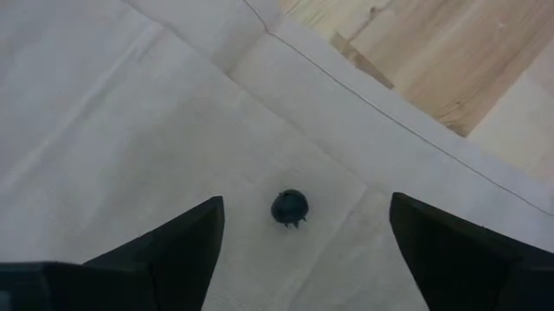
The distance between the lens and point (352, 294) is 0.116 m.
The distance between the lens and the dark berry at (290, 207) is 0.119 m.
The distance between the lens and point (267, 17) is 0.135 m.
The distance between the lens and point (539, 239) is 0.129 m.
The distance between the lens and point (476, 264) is 0.065 m.
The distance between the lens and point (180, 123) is 0.120 m.
